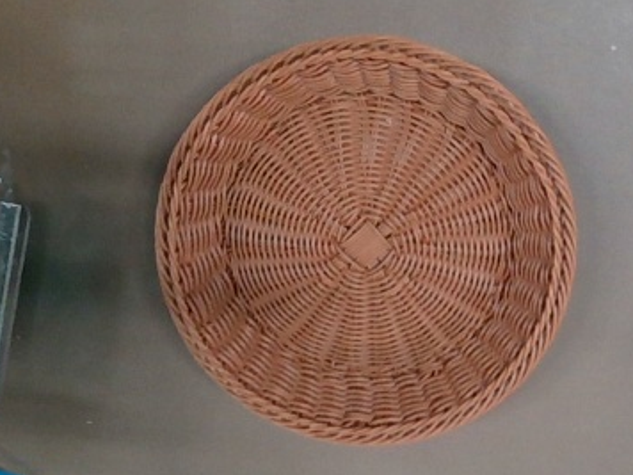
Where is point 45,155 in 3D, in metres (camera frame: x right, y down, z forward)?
(-0.206, -0.061, 0.554)

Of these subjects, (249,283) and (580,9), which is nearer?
(580,9)

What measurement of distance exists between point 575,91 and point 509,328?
176 millimetres

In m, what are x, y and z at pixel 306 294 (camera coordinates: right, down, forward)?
(-0.006, 0.045, 0.536)

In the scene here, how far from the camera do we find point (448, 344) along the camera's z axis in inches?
20.65

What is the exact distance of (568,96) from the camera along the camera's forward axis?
48.7cm

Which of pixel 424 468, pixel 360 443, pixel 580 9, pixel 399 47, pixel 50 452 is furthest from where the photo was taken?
pixel 50 452

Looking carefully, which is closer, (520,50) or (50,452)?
(520,50)

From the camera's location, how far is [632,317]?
0.52 metres

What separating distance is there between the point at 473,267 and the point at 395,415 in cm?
12.7

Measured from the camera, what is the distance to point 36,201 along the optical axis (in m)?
0.56

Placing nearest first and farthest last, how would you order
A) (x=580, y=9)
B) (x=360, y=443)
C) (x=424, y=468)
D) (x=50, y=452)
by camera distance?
(x=580, y=9)
(x=360, y=443)
(x=424, y=468)
(x=50, y=452)

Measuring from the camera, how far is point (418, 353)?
53.1cm

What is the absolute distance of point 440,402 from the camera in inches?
20.04

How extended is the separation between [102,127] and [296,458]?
0.31 m

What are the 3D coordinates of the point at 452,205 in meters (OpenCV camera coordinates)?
(0.100, -0.023, 0.500)

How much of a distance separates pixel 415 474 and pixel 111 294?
296 mm

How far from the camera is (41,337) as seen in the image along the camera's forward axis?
59.3cm

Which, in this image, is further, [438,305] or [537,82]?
[438,305]

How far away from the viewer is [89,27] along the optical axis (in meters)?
0.53

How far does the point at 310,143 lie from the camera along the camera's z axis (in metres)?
0.51

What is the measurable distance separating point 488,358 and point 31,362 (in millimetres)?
383

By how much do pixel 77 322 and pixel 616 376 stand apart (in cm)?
44.4
